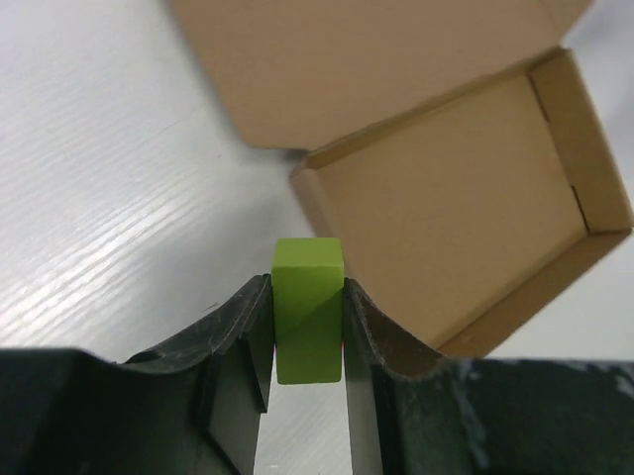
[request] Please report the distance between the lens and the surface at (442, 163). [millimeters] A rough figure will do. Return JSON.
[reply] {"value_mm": 241}
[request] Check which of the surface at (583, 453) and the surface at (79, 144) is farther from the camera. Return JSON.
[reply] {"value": "surface at (79, 144)"}
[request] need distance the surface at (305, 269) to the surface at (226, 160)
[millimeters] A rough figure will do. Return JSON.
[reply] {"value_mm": 94}
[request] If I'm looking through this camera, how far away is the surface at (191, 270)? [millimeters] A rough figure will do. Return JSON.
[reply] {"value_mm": 186}
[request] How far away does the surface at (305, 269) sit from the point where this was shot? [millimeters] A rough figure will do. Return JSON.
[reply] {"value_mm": 125}
